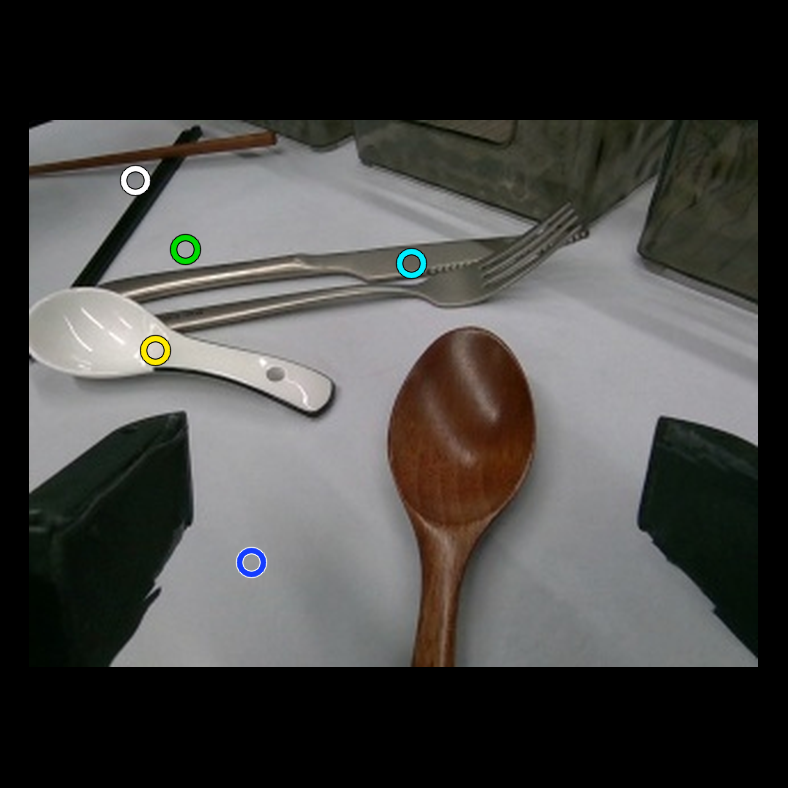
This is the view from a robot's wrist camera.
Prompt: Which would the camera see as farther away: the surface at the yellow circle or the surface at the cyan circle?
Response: the surface at the cyan circle

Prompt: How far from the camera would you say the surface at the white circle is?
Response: approximately 0.326 m

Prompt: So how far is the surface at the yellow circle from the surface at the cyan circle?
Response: approximately 0.110 m

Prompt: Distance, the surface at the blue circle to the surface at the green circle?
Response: approximately 0.186 m

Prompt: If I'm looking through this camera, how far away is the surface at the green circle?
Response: approximately 0.256 m

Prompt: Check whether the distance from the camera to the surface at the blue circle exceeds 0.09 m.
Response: yes

